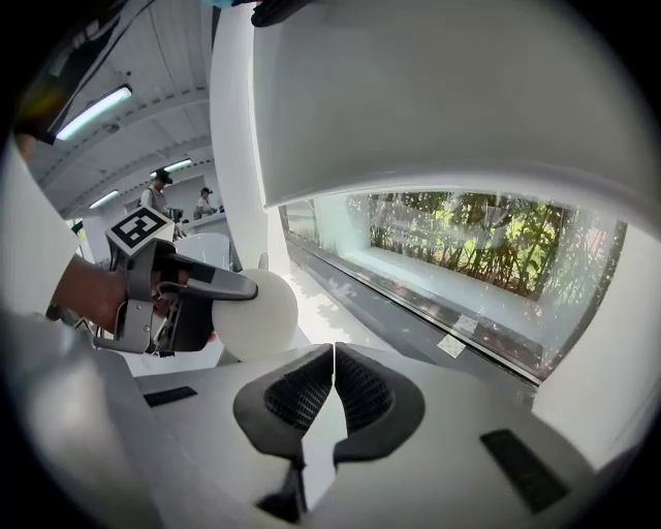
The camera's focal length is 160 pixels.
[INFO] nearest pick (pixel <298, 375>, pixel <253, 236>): pixel <298, 375>
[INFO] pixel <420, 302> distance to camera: 0.340 m
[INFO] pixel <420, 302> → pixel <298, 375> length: 0.357 m
